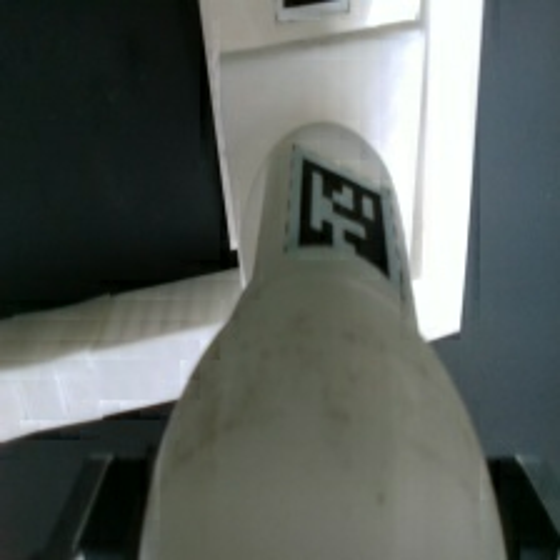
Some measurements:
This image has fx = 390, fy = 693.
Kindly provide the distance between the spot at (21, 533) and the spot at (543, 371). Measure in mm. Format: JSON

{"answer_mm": 325}

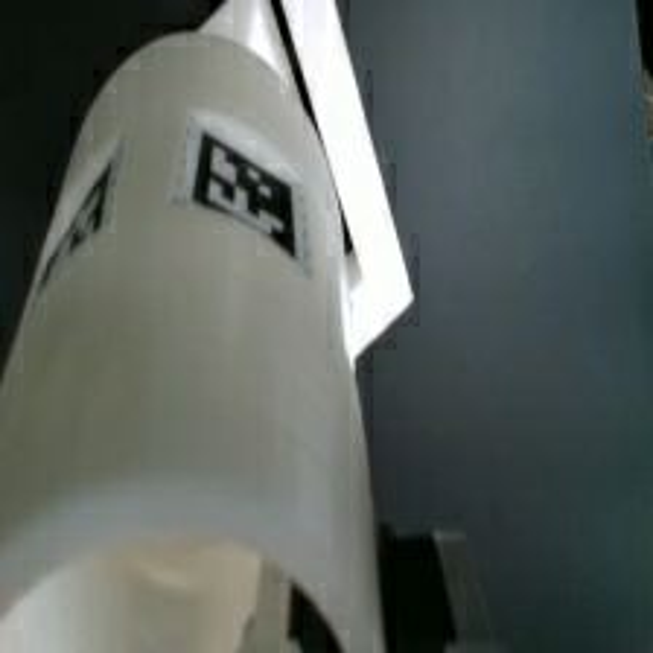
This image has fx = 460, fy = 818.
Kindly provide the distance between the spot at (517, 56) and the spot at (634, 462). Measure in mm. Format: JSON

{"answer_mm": 184}

